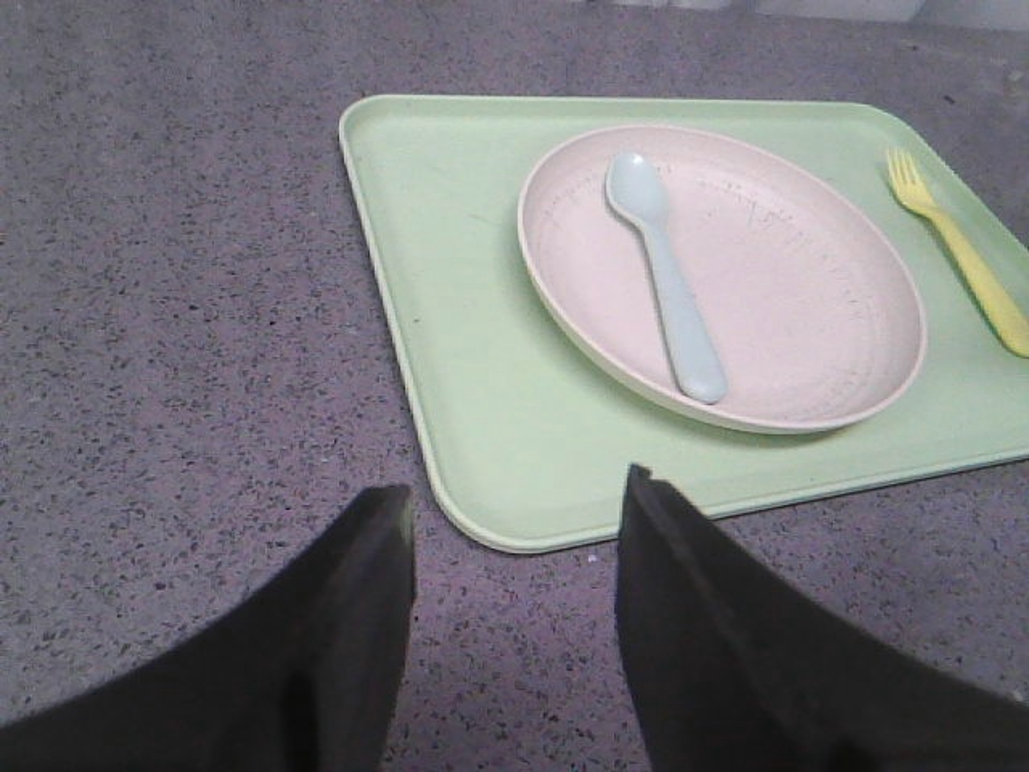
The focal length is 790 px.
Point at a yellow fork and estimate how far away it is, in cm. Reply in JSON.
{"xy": [917, 193], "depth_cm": 48.8}
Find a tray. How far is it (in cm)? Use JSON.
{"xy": [531, 435], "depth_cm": 31.7}
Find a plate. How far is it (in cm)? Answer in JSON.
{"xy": [809, 301], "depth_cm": 39.8}
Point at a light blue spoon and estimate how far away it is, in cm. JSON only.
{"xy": [637, 197], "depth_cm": 41.5}
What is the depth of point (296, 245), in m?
0.360
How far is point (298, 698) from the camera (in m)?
0.070
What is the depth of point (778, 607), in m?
0.080
